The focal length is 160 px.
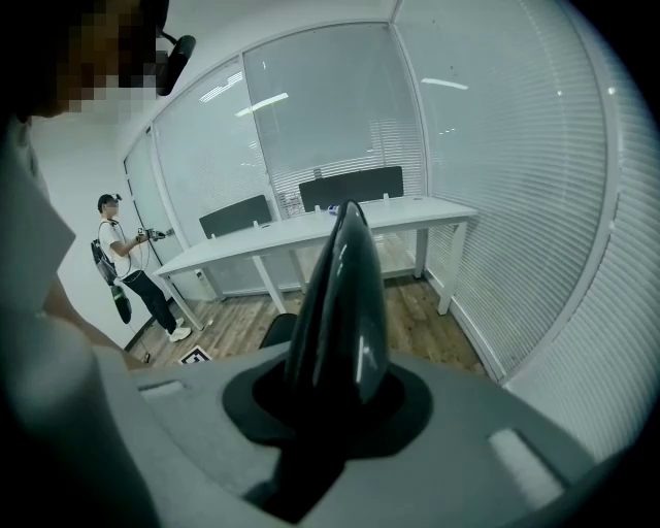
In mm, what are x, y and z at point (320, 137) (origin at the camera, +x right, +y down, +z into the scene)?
(-83, -917, 955)

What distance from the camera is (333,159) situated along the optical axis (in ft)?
3.37

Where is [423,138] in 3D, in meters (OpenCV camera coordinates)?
(0.693, -0.937, 0.883)

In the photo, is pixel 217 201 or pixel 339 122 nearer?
pixel 339 122

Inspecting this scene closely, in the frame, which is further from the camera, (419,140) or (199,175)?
(199,175)

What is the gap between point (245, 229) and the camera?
1.30 meters

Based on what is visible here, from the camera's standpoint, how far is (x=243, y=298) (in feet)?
5.54

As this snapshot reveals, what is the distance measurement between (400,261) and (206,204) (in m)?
1.98

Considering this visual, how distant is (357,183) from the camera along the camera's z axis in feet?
3.53

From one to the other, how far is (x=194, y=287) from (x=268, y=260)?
54.20 inches

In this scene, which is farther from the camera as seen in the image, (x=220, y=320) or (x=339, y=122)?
(x=220, y=320)

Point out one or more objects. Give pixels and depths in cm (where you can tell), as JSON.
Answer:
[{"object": "person", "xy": [128, 262]}, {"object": "long white table", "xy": [308, 232], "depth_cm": 74.3}]

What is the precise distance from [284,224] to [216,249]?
522mm

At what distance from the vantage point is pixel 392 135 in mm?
913

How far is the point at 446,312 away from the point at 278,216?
152.3 centimetres

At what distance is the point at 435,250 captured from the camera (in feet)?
3.88

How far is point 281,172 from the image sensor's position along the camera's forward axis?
109.2 centimetres

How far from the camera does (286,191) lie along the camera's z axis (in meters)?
1.16
